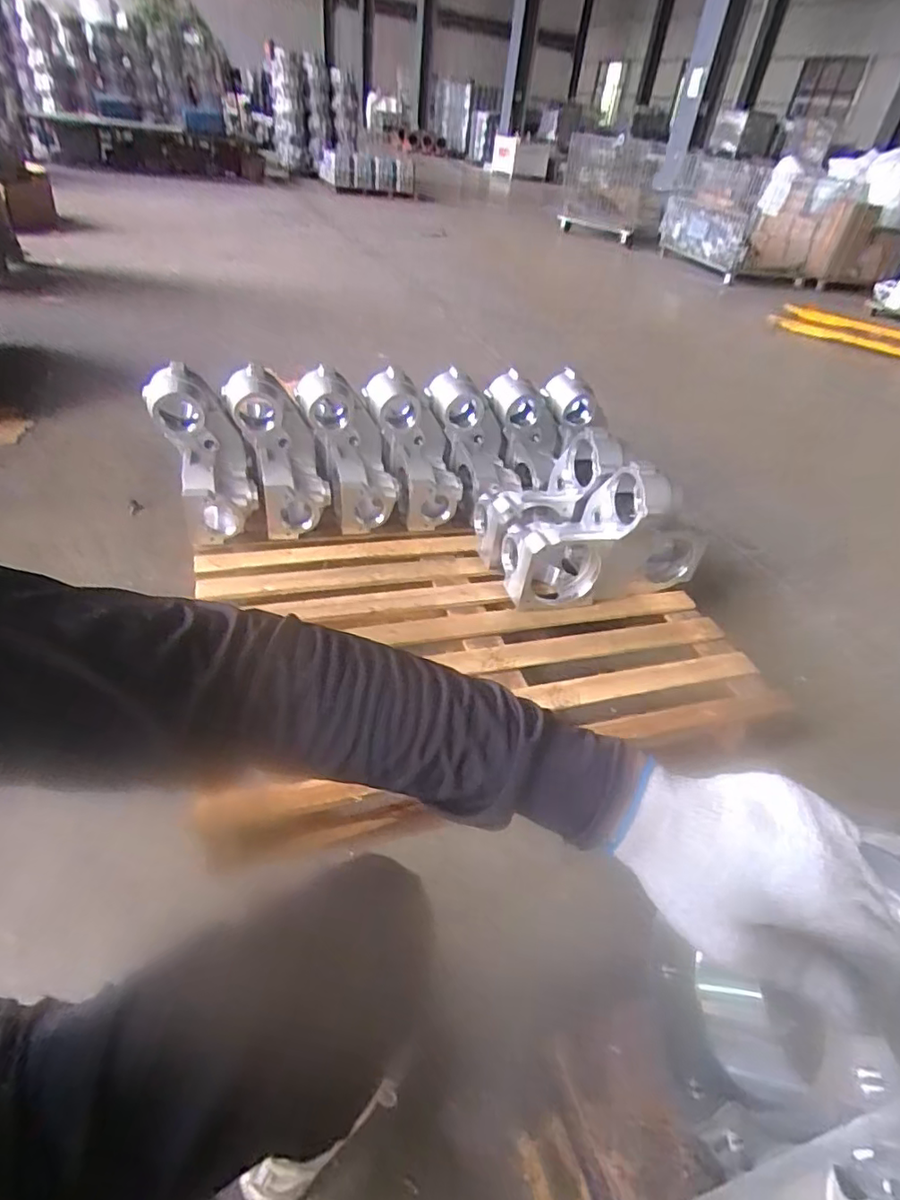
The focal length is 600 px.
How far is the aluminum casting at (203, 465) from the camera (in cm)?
133.9
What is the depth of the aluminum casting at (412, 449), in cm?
150.1
